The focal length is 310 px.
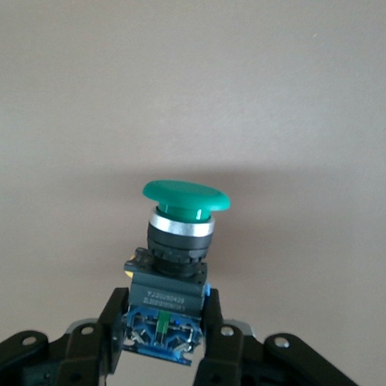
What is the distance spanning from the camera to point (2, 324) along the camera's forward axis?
365mm

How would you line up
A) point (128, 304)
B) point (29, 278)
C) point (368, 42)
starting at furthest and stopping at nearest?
point (29, 278) → point (368, 42) → point (128, 304)

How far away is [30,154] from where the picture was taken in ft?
1.08

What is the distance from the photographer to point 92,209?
0.33 metres

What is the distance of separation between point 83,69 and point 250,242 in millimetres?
245

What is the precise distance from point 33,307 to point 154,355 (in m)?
0.28

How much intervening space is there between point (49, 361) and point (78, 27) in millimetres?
307

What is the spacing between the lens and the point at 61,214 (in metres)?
0.34

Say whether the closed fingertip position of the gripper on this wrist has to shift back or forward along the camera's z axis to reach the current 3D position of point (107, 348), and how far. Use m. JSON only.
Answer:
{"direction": "back", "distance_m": 0.044}

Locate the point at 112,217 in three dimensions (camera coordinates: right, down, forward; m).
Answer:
(-0.087, 0.026, 0.332)

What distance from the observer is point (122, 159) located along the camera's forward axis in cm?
32.2

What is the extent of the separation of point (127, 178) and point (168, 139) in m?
0.06

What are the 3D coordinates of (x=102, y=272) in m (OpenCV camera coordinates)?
(-0.100, 0.088, 0.342)

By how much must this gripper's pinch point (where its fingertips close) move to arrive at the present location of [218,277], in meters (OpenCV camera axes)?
(0.040, 0.029, 0.167)

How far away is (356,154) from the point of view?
11.80 inches

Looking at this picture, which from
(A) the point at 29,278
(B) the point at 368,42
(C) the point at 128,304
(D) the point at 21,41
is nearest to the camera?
(C) the point at 128,304

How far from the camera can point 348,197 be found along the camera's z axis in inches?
12.07

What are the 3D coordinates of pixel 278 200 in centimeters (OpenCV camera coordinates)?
(8.6, 0.8, 31.3)

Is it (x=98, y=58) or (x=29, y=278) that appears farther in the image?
(x=29, y=278)

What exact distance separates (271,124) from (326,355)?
253mm

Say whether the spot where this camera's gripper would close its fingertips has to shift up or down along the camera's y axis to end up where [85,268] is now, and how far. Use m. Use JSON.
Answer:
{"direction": "down", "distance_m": 0.024}

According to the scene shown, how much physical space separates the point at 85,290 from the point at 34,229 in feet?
0.29

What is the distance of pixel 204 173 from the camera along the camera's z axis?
0.32 meters

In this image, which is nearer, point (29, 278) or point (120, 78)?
point (120, 78)

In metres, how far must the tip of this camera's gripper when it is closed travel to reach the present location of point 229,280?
0.18

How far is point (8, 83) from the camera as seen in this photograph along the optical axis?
321 mm
